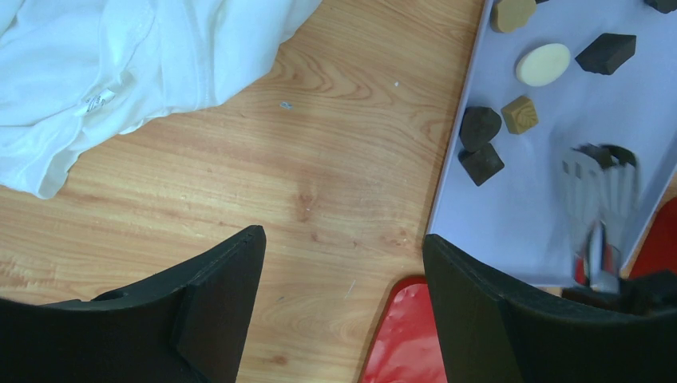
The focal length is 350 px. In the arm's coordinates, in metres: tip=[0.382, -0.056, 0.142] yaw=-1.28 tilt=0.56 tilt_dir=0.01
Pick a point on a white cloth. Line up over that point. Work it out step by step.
White cloth: pixel (120, 64)
Going straight down, the gripper lands at: (317, 164)
Offset right in the picture ≈ -0.107 m
Offset up in the picture ≈ 0.071 m
Picture right, in the arm's axes = (cos(yaw), sin(yaw)) = (cos(-1.28), sin(-1.28)) = (0.287, -0.958)
Picture up, in the arm's axes = (-sin(yaw), cos(yaw)) = (0.958, 0.287)
Move = offset right × picture right + offset up × picture up = -0.107 × (0.287, -0.958) + 0.071 × (0.958, 0.287) = (0.037, 0.123) m
New position = tip + move = (0.382, -0.056) + (0.037, 0.123) = (0.419, 0.067) m
Distance to move = √(0.037² + 0.123²) = 0.128 m
Already lined up (within 0.02 m)? 0.128 ≥ 0.02, so no
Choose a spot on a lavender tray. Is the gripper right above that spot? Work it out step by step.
Lavender tray: pixel (522, 227)
Going straight down, the gripper lands at: (317, 164)
Offset right in the picture ≈ 0.192 m
Offset up in the picture ≈ -0.064 m
Picture right, in the arm's axes = (cos(yaw), sin(yaw)) = (cos(-1.28), sin(-1.28)) = (0.287, -0.958)
Picture up, in the arm's axes = (-sin(yaw), cos(yaw)) = (0.958, 0.287)
Move = offset right × picture right + offset up × picture up = 0.192 × (0.287, -0.958) + (-0.064) × (0.958, 0.287) = (-0.006, -0.202) m
New position = tip + move = (0.382, -0.056) + (-0.006, -0.202) = (0.376, -0.258) m
Distance to move = √((-0.006)² + (-0.202)²) = 0.202 m
Lined up (within 0.02 m)? 0.202 ≥ 0.02, so no
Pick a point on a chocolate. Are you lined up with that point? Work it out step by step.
Chocolate: pixel (478, 142)
Going straight down, the gripper lands at: (317, 164)
Offset right in the picture ≈ 0.119 m
Offset up in the picture ≈ 0.022 m
Picture right, in the arm's axes = (cos(yaw), sin(yaw)) = (cos(-1.28), sin(-1.28)) = (0.287, -0.958)
Picture up, in the arm's axes = (-sin(yaw), cos(yaw)) = (0.958, 0.287)
Move = offset right × picture right + offset up × picture up = 0.119 × (0.287, -0.958) + 0.022 × (0.958, 0.287) = (0.055, -0.108) m
New position = tip + move = (0.382, -0.056) + (0.055, -0.108) = (0.437, -0.164) m
Distance to move = √(0.055² + (-0.108)²) = 0.121 m
Lined up (within 0.02 m)? 0.121 ≥ 0.02, so no
